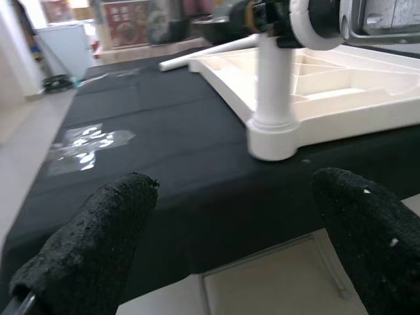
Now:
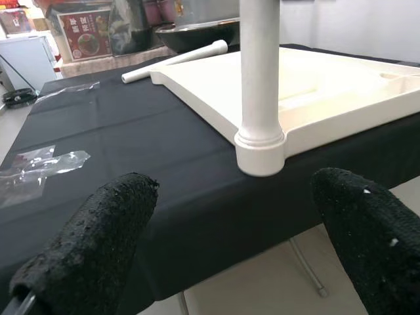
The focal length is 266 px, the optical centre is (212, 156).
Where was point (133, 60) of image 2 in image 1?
[169, 50]
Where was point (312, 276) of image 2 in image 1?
[334, 276]
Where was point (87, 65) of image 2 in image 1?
[125, 53]
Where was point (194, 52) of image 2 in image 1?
[231, 44]
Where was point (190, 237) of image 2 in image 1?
[230, 215]
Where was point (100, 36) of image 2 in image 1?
[138, 25]
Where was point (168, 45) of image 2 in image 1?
[204, 36]
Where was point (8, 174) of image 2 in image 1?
[60, 147]
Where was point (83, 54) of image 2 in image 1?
[122, 43]
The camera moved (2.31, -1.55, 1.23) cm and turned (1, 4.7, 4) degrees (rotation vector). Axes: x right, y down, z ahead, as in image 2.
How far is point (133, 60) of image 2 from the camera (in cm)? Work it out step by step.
In image 1: (169, 50)
Lens distortion: small
Corrected for the turn = (169, 50) rotated by (-1, -4.7, -4) degrees = (139, 58)
Parallax in x = 139 − 133 = 6 px, too small to triangulate
Estimated depth ≈ 124.9 cm
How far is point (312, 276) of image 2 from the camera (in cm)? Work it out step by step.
In image 1: (334, 276)
Lens distortion: small
Corrected for the turn = (334, 276) rotated by (-1, -4.7, -4) degrees = (317, 270)
Parallax in y = 270 − 276 = -6 px, too small to triangulate
Estimated depth ≈ 83.5 cm
